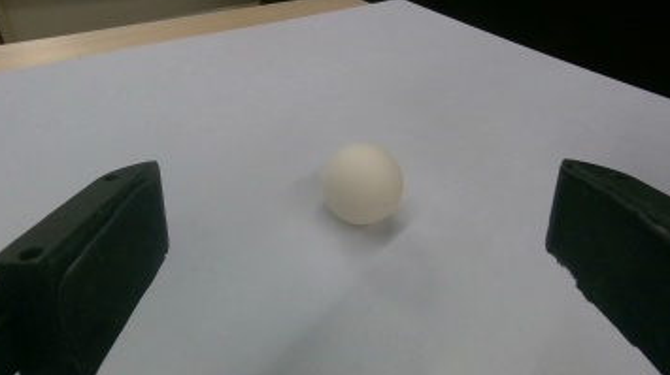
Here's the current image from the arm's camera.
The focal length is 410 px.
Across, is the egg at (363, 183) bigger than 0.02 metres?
yep
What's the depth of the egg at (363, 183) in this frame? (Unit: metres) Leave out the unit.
0.184
